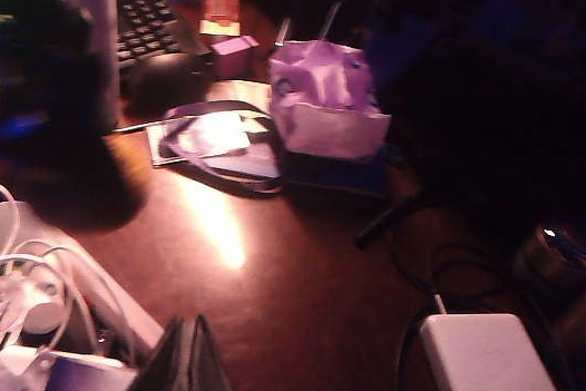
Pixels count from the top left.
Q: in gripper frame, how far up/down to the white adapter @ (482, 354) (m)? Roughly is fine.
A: It's 0.27 m down in the gripper's frame.
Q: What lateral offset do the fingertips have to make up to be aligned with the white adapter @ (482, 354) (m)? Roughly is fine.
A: Something like 0.19 m right.
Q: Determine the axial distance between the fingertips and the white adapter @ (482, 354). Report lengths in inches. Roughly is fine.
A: Approximately 7 in.
